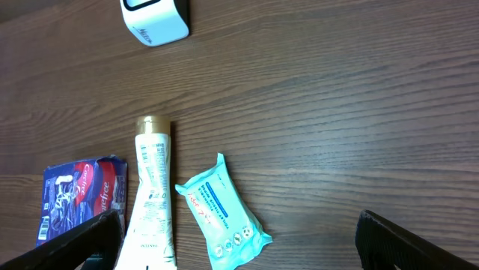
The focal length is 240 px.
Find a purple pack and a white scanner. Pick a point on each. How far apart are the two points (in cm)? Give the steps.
Purple pack: at (84, 183), depth ≈ 32.8 cm
White scanner: at (155, 18), depth ≈ 35.3 cm
Difference in the image plane ≈ 25.2 cm
Depth difference = 35.3 - 32.8 = 2.5 cm
Straight-line distance = √(difference in the image plane² + depth difference²) = √(25.2² + 2.5²) = 25.3 cm
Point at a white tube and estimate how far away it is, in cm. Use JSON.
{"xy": [147, 253], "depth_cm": 30.9}
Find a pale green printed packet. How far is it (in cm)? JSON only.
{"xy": [236, 237], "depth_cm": 28.0}
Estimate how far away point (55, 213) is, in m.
0.337
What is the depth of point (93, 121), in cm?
43.0
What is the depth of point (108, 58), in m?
0.447
